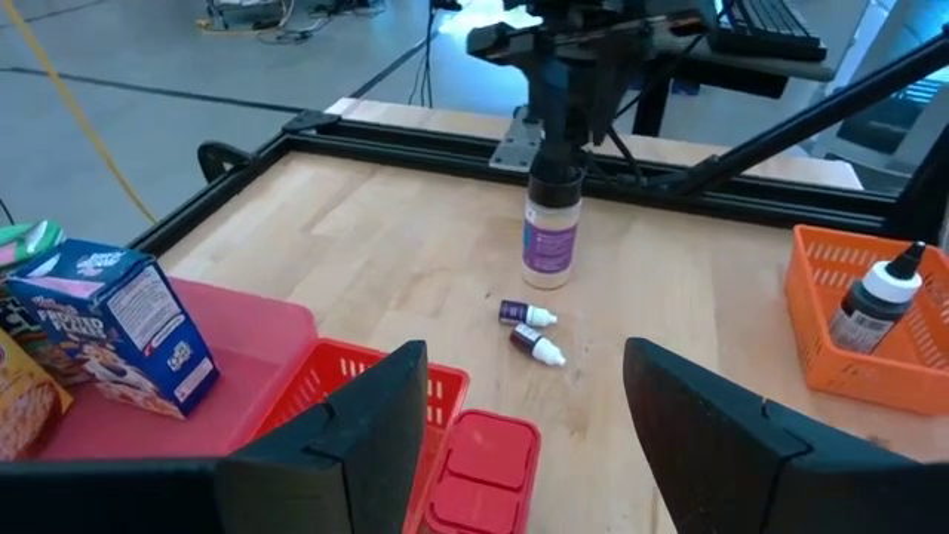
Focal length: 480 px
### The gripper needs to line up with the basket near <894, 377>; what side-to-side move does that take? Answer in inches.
right: 10.9 inches

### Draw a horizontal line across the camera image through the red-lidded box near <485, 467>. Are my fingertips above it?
yes

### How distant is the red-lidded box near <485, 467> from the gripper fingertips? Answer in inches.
5.9 inches

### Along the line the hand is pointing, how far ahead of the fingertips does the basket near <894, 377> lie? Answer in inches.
7.4 inches

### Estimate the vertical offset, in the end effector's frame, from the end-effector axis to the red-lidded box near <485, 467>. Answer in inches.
down: 4.6 inches

